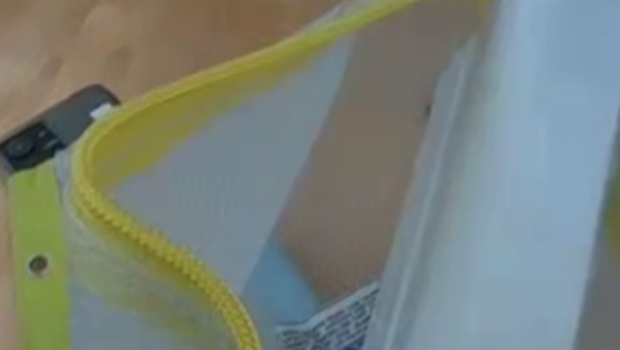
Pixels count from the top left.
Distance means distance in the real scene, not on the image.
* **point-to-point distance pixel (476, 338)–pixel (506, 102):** 0.063 m.
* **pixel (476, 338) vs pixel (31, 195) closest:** Pixel (476, 338).
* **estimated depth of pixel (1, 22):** 0.446 m.
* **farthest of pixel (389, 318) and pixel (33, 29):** Pixel (33, 29).
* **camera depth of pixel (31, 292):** 0.291 m.
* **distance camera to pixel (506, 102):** 0.185 m.
